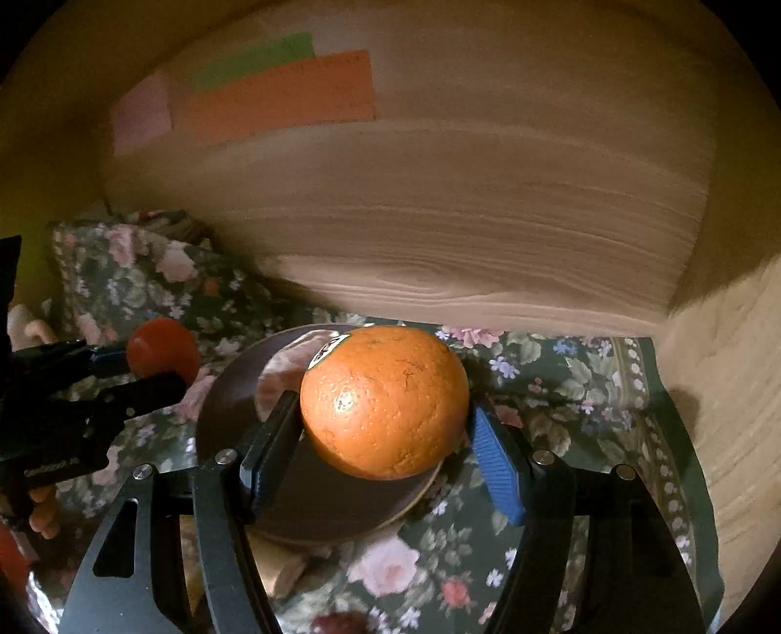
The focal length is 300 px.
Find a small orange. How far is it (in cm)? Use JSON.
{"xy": [383, 392], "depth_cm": 9.4}
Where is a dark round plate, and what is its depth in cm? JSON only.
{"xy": [321, 505], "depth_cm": 16.6}
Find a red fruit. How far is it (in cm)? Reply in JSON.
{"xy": [161, 344], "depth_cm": 13.4}
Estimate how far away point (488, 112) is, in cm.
17.0
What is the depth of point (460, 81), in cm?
16.0
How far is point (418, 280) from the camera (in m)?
0.283
